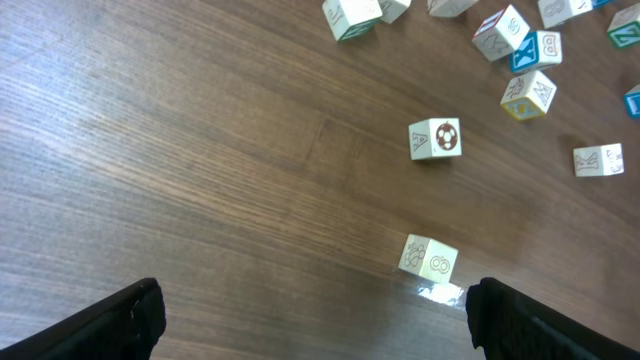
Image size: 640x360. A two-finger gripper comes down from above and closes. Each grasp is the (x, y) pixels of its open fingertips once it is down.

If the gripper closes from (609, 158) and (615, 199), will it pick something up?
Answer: No

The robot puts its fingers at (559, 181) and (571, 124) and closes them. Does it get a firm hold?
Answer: No

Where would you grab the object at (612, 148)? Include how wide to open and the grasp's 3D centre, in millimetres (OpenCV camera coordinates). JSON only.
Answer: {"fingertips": [[585, 133], [588, 189]], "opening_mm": 61, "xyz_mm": [288, -21, 346]}

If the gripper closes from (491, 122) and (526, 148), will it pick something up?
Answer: No

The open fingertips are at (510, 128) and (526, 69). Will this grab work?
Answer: No

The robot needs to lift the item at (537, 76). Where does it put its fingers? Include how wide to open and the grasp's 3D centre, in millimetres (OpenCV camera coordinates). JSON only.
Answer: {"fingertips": [[496, 89], [532, 124]], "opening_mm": 55, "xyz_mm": [190, -72, 314]}

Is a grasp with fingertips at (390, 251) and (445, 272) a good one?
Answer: Yes

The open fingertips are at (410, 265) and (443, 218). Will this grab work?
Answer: No

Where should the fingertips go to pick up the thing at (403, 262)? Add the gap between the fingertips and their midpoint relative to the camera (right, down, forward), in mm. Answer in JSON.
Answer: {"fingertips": [[406, 300], [434, 216]], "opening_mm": 74, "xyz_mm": [84, 64, 272]}

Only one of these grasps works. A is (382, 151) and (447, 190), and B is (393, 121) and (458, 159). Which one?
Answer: B

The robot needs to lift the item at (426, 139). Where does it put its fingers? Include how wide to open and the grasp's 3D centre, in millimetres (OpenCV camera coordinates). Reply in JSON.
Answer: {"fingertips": [[387, 152], [461, 130]], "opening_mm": 80, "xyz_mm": [91, -34, 278]}

